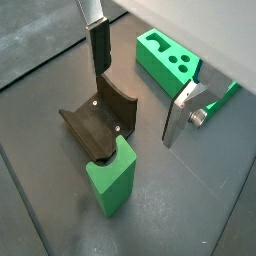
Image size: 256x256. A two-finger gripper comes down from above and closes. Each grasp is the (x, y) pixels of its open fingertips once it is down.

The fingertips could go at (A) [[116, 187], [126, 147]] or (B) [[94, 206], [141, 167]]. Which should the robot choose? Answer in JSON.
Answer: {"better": "B", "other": "finger_hits_object"}

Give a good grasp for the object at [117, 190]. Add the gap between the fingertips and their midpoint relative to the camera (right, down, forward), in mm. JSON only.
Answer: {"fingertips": [[86, 194], [139, 163]], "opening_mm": 82, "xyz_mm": [-15, 53, 221]}

